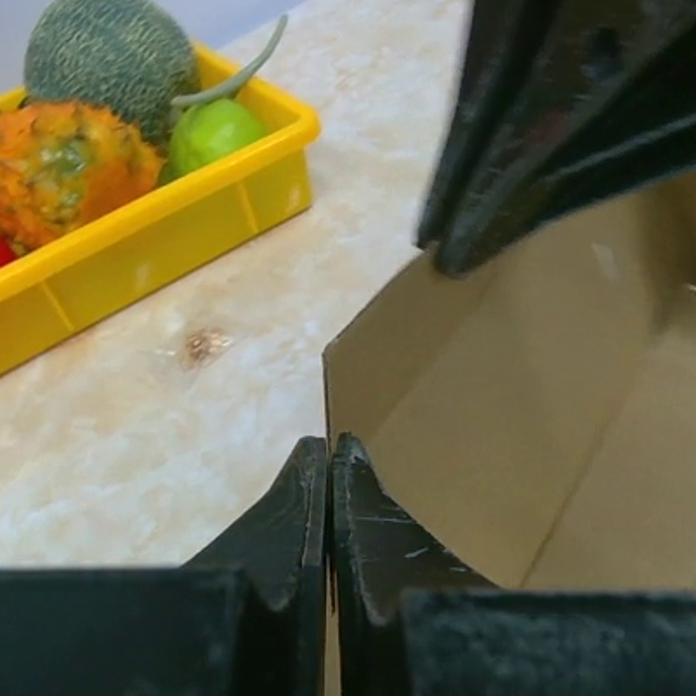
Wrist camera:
Query: Give the sideways direction in the photo in which the cardboard at x=564, y=408 must be moved to align with the gripper.
[A] left
[B] right
Result: A
Query: Would the fingertips overshoot the level of the cardboard at x=564, y=408 were the gripper moved 4 centimetres forward along its axis?
[A] Yes
[B] No
Result: B
